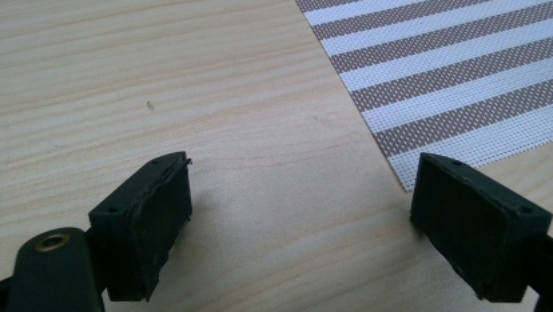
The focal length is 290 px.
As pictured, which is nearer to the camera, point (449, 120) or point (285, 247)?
point (285, 247)

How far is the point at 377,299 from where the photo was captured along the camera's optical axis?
0.289ft

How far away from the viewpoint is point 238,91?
0.127 metres

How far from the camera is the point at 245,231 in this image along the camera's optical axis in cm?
9.8

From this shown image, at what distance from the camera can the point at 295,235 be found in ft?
0.320

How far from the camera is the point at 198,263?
93 mm

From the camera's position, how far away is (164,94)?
127 mm

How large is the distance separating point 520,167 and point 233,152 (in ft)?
0.360

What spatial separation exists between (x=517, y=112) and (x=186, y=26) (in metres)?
0.158

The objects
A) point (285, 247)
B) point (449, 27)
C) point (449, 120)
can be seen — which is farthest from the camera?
point (449, 27)

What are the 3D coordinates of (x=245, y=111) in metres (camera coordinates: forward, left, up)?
(0.122, 0.013, 0.019)

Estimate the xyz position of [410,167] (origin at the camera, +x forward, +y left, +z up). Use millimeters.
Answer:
(109, -51, -4)

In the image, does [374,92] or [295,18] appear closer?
[374,92]

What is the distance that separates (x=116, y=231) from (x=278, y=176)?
0.058 m

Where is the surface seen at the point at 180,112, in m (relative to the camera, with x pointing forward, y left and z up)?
(0.122, 0.040, 0.018)

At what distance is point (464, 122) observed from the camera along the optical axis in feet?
0.390

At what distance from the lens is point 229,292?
8.9cm

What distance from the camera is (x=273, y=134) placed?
11.7cm

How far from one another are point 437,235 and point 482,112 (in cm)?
7.3

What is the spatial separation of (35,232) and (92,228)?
0.055 m

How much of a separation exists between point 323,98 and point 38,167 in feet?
0.380

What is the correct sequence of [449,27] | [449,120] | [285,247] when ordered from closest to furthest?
[285,247], [449,120], [449,27]

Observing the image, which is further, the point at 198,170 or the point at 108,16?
the point at 108,16
